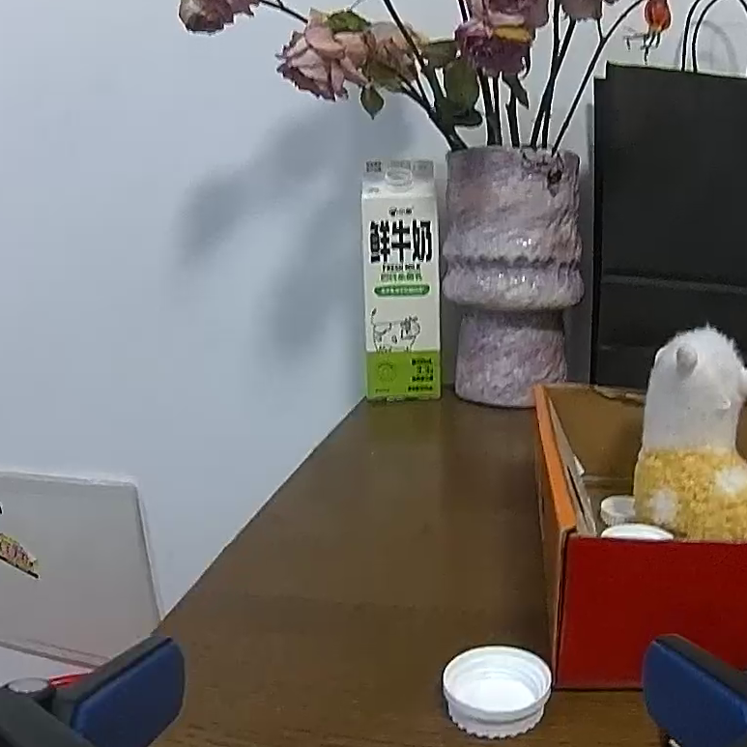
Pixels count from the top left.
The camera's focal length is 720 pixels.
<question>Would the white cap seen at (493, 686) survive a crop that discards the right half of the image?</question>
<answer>no</answer>
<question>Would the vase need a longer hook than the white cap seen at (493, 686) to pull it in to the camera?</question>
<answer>yes</answer>
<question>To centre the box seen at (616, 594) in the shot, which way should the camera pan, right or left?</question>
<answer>right</answer>
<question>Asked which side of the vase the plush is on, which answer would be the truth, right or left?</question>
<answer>right</answer>
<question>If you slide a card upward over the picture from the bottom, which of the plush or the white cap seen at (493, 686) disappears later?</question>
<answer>the plush</answer>
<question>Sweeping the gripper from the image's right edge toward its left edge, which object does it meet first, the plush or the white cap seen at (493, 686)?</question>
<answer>the plush</answer>
